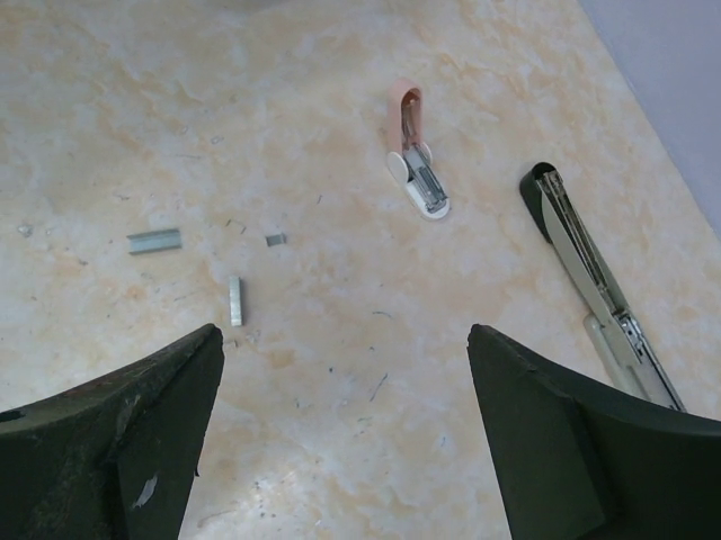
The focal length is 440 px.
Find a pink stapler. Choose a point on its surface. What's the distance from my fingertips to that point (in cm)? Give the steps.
Where the fingertips would meet: pixel (349, 333), depth ≈ 14.9 cm
Pink stapler: pixel (409, 158), depth ≈ 34.7 cm
Forward = object depth − fingertip depth = 34.7 − 14.9 = 19.8 cm
Right of the fingertips ≈ 4.2 cm
Down from the fingertips ≈ -11.1 cm
Distance = √(forward² + right² + down²) = √(19.8² + 4.2² + (-11.1)²) = 23.1 cm
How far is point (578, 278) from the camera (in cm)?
37.1
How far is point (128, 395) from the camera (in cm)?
8.6
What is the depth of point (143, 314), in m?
0.308
